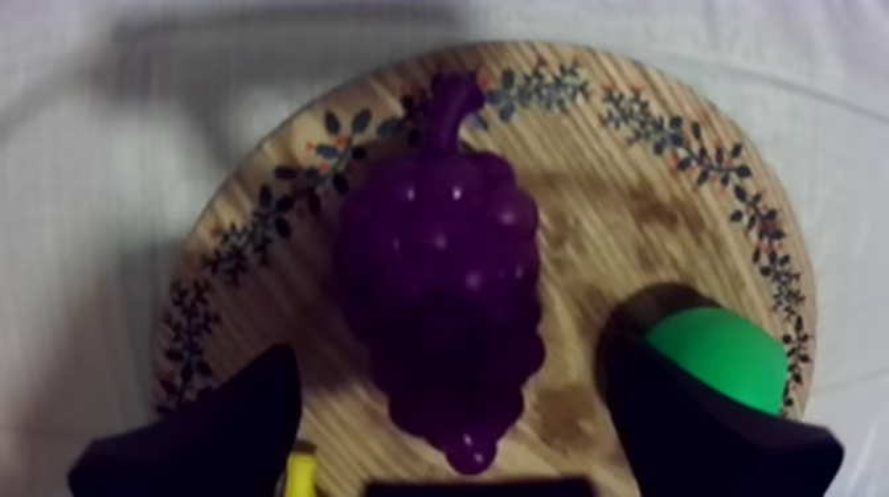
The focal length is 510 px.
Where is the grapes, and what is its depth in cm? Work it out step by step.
Pixel: (443, 298)
Opposite edges: (338, 279), (539, 271)
Size in pixels = √((539 − 338)² + (279 − 271)²) = 201 px
Actual size ≈ 6.2 cm
Depth = focal length × actual size / size in pixels = 510 × 6.2 / 201 = 15.7 cm
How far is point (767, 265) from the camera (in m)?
0.212
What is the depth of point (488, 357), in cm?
15.2
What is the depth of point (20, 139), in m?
0.161
